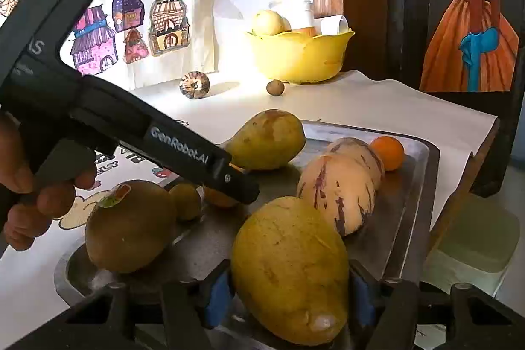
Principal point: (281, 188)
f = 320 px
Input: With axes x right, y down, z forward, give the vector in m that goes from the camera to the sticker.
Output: (-0.099, 0.003, 0.164)
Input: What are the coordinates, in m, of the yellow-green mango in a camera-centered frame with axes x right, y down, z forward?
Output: (0.001, 0.027, 0.108)
